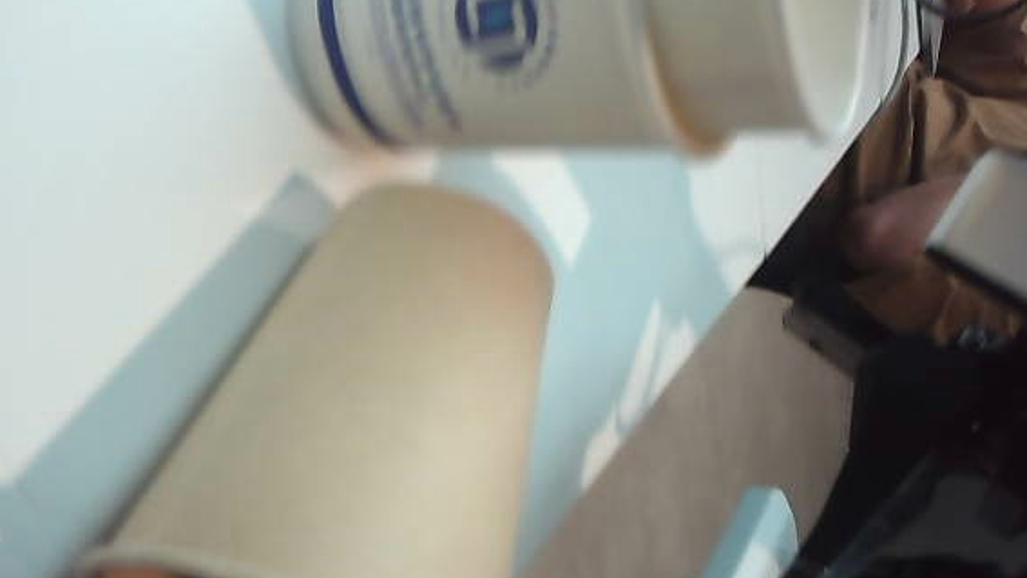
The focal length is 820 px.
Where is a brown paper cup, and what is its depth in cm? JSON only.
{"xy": [319, 540], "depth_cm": 12.3}
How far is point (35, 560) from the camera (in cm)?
14.5
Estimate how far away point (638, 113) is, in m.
0.154
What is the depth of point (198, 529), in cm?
12.5
